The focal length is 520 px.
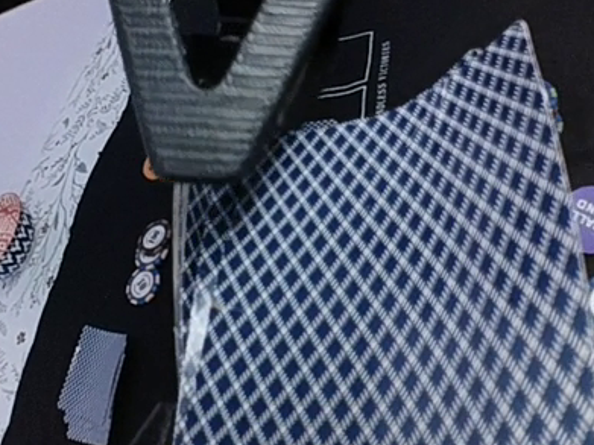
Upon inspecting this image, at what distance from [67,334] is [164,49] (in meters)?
0.47

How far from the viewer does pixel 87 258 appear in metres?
0.52

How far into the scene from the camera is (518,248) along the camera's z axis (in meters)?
0.07

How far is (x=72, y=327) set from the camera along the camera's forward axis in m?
0.48

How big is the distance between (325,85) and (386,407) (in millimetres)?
437

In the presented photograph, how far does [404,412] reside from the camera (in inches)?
2.49

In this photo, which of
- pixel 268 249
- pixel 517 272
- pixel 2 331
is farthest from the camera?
pixel 2 331

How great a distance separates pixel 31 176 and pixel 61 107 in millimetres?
130

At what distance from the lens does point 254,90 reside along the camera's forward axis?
0.08 meters

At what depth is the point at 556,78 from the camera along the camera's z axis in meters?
0.36

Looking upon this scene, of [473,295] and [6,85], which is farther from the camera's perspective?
[6,85]

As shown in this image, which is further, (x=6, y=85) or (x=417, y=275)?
(x=6, y=85)

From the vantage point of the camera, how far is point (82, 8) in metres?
0.77

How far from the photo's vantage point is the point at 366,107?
17.21 inches

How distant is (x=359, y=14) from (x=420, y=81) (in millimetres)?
133

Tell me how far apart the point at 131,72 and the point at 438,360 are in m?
0.06

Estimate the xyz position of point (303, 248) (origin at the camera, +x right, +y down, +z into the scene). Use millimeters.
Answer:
(1, 4, 84)

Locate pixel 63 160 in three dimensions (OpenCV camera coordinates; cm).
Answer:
(-31.9, -8.0, 65.3)

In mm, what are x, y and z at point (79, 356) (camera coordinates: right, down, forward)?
(-201, 129, 447)

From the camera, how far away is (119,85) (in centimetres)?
67.5

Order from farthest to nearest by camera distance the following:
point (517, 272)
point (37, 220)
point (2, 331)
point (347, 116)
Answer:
point (37, 220) > point (2, 331) > point (347, 116) > point (517, 272)
